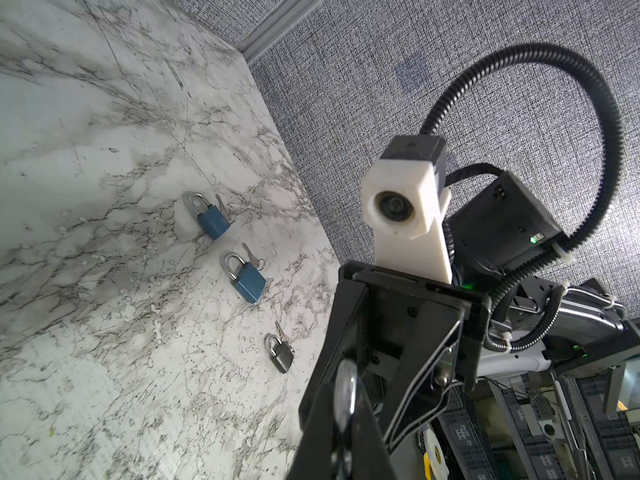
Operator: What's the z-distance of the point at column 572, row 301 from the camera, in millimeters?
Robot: 301 millimeters
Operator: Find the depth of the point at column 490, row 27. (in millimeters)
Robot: 573 millimeters
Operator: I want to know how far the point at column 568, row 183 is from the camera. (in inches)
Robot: 22.7 inches
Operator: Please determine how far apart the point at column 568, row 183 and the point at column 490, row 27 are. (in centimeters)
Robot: 37.2 centimeters
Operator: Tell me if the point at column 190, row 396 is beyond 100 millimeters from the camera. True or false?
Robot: true
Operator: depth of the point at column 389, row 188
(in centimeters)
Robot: 12.2 centimeters
